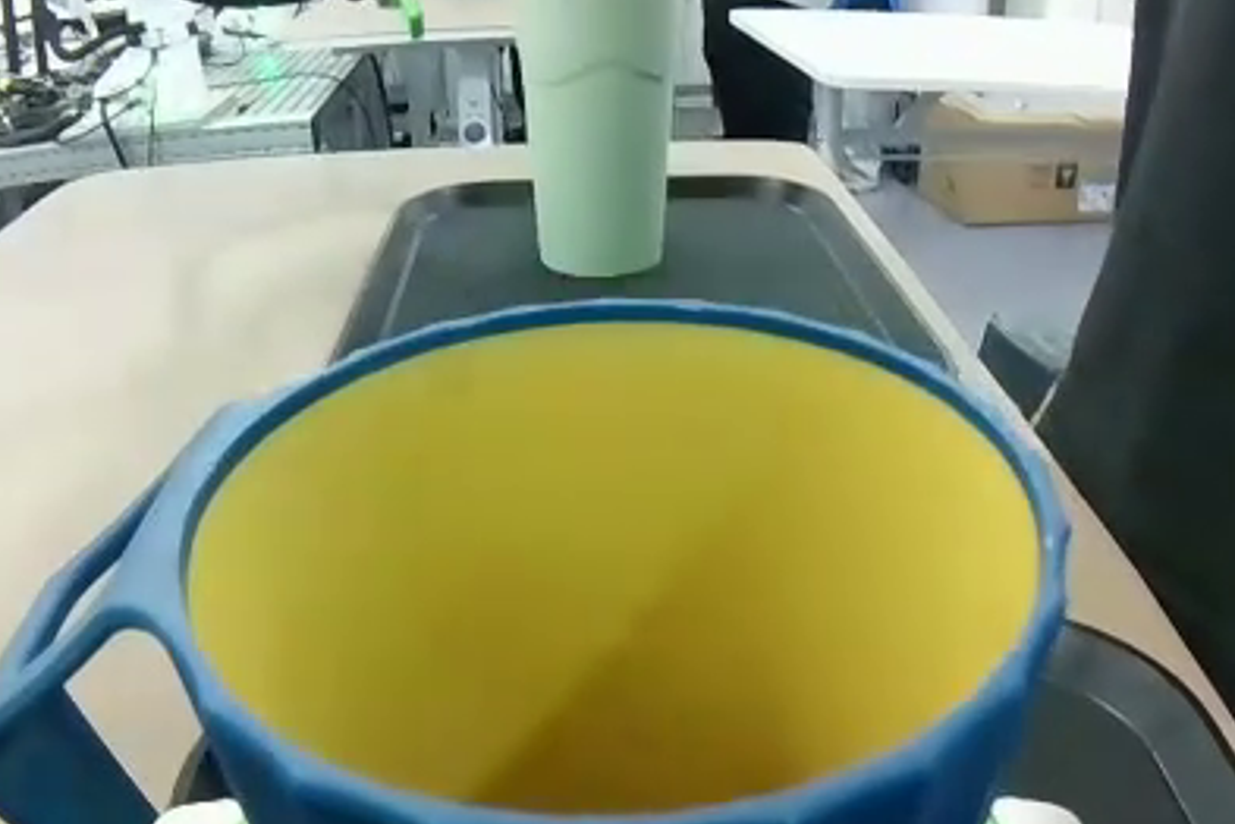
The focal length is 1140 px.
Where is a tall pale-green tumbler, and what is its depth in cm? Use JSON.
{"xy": [595, 20], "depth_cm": 52.5}
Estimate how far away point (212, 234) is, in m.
0.690
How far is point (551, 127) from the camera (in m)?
0.565
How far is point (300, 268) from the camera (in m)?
0.629
